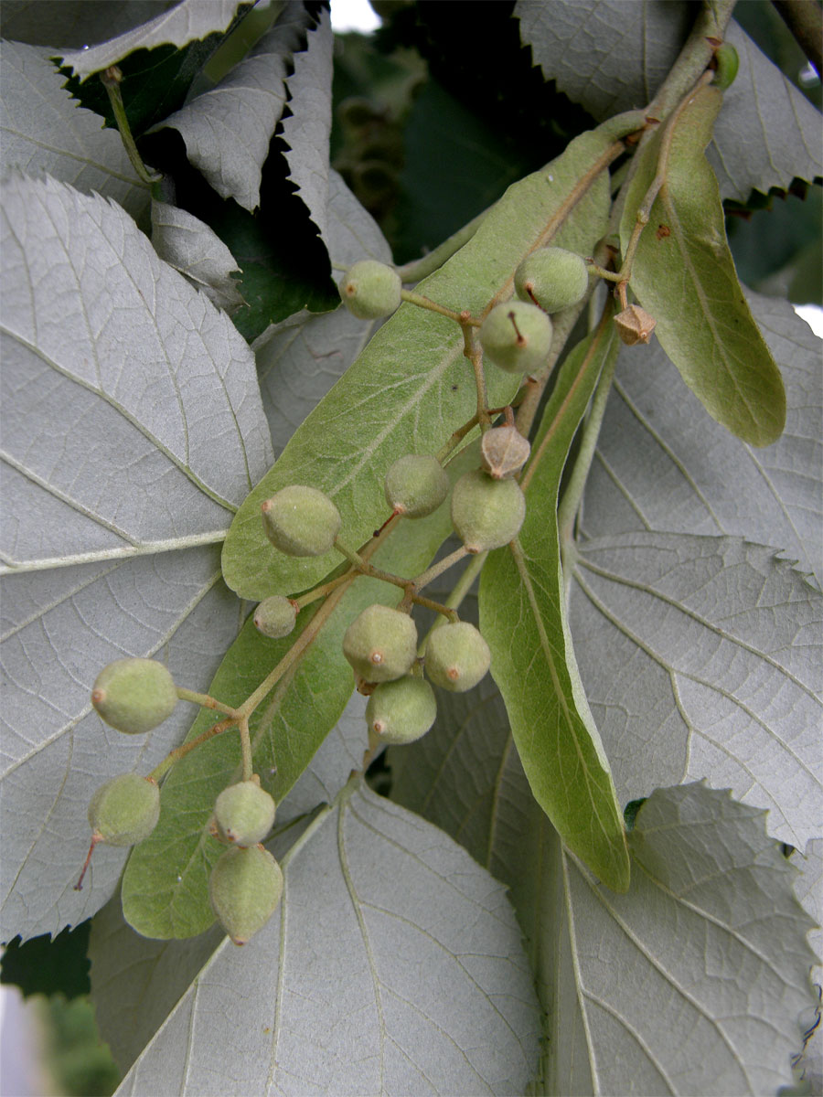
Need depth of the fuzzy round fruit at (245, 890) from the camera.
13.9 cm
Identify the one closer to the camera: the point at (658, 410) or the point at (10, 456).
the point at (10, 456)
Check whether the distance from the camera to the leaf at (550, 644) is below 30 cm.
yes
Estimate the distance between the camera and the point at (243, 420).
16.4 cm
